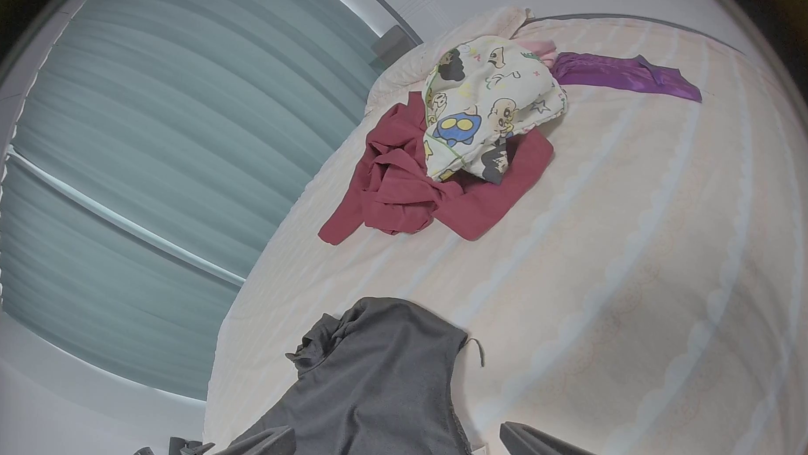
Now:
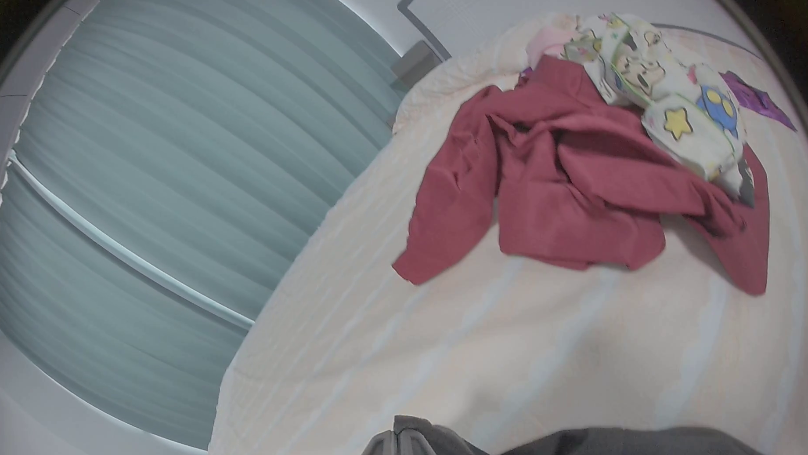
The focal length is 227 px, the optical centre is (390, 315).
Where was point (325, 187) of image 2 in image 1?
[307, 160]
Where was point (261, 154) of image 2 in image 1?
[250, 132]
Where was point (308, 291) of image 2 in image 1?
[286, 251]
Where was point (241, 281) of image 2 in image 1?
[235, 244]
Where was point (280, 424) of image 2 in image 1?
[262, 338]
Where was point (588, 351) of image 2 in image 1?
[379, 272]
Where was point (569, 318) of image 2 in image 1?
[379, 257]
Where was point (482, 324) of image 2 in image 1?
[351, 263]
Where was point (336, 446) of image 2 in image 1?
[288, 336]
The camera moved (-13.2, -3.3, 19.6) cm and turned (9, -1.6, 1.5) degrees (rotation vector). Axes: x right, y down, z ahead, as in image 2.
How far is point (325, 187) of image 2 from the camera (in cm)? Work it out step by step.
Same point in image 1: (307, 160)
Lens distortion: too large to triangulate
Depth by eye ≈ 112.2 cm
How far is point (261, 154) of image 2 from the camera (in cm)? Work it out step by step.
Same point in image 1: (250, 132)
Lens distortion: too large to triangulate
Depth by eye ≈ 90.2 cm
